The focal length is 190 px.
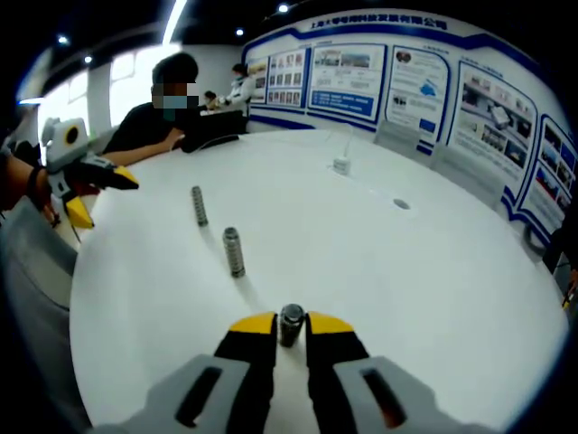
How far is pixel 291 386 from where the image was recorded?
0.344ft

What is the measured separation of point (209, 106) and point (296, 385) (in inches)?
133.52

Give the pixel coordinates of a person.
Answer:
(167, 109)

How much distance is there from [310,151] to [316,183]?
9.95 inches

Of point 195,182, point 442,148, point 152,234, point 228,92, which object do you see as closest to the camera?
point 152,234

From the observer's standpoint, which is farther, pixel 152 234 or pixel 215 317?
pixel 152 234

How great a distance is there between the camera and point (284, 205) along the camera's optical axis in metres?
0.304

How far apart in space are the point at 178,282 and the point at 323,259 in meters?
0.167

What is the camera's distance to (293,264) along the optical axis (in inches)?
8.19

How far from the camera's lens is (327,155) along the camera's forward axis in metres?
0.565

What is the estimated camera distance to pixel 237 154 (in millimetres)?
512

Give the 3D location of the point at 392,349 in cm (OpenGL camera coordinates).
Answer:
(9.3, -11.6, -12.8)

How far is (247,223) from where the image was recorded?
0.259 meters

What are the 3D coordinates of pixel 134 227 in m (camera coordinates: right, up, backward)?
(-0.252, -0.006, -0.226)

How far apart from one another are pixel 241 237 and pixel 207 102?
3.486 metres

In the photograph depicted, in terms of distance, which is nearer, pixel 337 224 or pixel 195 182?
pixel 337 224

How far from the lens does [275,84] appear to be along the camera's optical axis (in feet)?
9.110

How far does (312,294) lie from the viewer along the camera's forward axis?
17.8 cm
